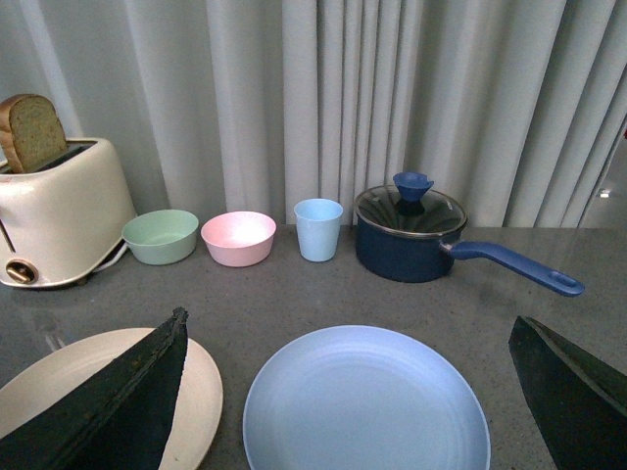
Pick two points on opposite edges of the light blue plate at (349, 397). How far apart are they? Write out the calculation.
Actual span: about 22.0 cm
Edge pixels: (248, 398), (475, 398)
Span in pixels = 475 - 248 = 227 px
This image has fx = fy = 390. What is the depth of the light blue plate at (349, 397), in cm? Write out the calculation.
Distance = focal length * actual span / span in pixels = 390 * 22.0 / 227 = 37.8 cm
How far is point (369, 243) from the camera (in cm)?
57.6
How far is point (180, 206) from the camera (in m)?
0.714
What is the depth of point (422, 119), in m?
0.656
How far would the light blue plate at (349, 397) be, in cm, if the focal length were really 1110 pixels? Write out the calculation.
Distance = focal length * actual span / span in pixels = 1110 * 22.0 / 227 = 107.6 cm
